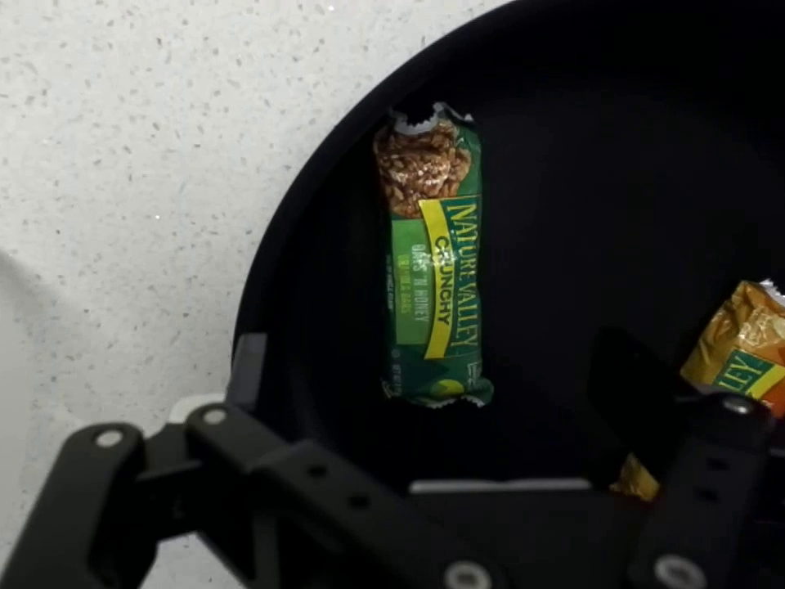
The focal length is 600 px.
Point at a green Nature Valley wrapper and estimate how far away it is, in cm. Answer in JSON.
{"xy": [428, 152], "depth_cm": 22.3}
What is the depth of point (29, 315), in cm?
26.9
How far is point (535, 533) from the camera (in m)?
0.085
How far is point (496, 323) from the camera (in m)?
0.266
